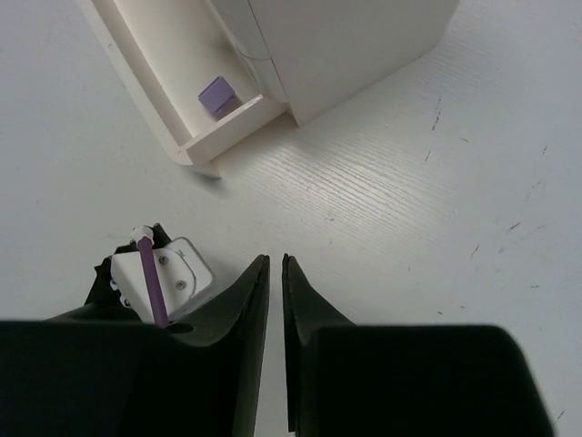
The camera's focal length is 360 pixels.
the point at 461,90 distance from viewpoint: 35 centimetres
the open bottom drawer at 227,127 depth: 32 centimetres
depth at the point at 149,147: 40 centimetres
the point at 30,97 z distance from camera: 42 centimetres
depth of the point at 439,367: 3 centimetres
